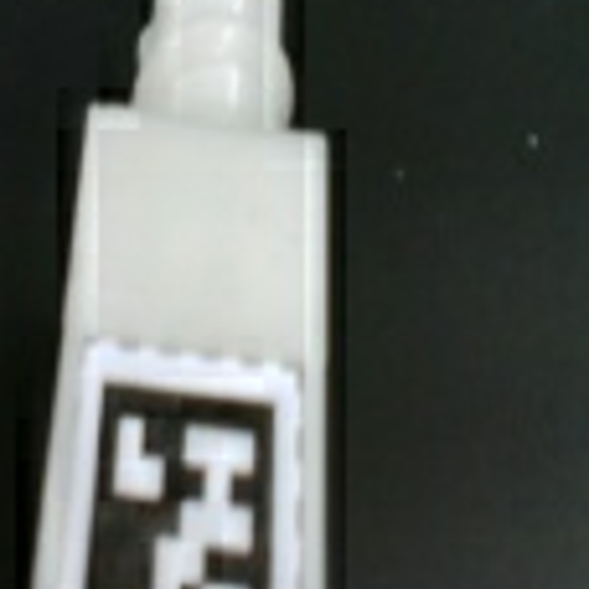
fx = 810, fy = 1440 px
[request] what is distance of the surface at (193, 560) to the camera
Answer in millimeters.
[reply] about 86 millimeters
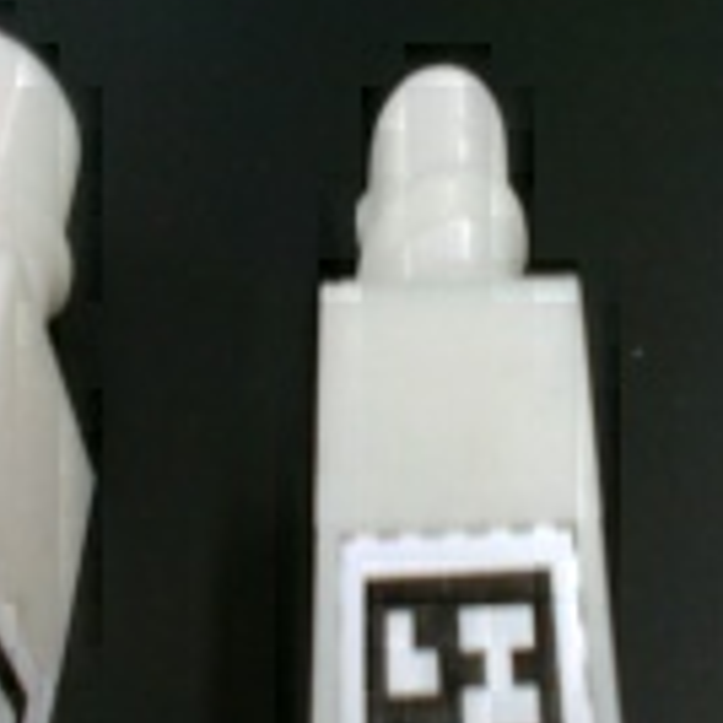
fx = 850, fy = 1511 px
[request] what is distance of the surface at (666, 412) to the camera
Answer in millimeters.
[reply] about 128 millimeters
